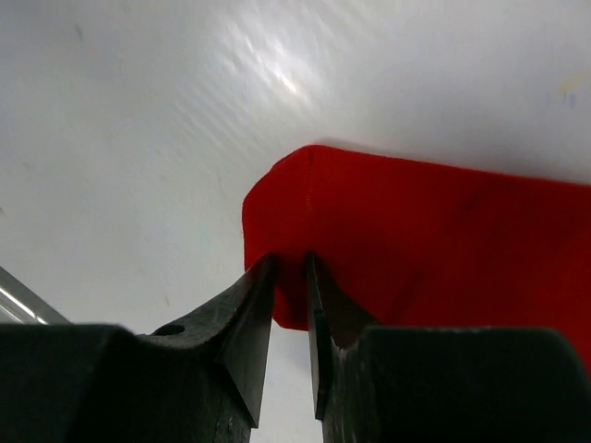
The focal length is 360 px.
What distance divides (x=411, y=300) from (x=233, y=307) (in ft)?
0.253

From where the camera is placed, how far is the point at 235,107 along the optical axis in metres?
0.131

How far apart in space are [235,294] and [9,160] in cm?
15.4

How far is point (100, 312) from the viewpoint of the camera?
0.689 ft

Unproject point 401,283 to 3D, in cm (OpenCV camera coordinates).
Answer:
(3.7, 2.4, 13.8)

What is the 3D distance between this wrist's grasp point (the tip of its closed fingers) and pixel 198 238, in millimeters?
45

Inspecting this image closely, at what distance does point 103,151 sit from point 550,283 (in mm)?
182

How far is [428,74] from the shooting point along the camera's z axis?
109 mm

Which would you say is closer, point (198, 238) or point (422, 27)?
point (422, 27)

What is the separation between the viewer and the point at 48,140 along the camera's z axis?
0.535 ft

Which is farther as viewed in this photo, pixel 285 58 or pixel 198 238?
pixel 198 238

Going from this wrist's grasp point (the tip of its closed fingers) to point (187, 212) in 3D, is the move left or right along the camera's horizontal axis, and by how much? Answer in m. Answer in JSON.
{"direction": "left", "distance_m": 0.045}

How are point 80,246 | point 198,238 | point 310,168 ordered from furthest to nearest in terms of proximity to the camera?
point 80,246 → point 198,238 → point 310,168

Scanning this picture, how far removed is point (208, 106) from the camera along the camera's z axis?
0.439ft

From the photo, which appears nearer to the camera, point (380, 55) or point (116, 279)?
point (380, 55)

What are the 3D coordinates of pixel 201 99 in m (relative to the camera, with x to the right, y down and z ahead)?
(-0.037, -0.044, 0.133)

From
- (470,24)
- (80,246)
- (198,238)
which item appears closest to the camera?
(470,24)

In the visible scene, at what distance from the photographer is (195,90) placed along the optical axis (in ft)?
0.434

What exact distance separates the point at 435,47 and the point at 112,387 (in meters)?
0.112

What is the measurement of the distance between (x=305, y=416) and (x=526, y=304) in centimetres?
13.1

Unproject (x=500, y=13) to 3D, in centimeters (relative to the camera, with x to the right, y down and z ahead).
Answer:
(5.4, -5.6, 9.7)

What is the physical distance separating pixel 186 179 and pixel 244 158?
0.029m

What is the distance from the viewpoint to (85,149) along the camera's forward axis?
0.159 m

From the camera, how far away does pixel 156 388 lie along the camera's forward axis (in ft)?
0.147

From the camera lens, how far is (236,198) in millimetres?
148

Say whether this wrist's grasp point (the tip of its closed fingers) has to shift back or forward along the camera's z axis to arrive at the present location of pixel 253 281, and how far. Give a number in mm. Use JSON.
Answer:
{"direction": "back", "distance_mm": 36}

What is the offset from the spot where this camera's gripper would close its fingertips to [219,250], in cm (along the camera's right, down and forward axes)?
(-3.2, -0.5, 1.4)
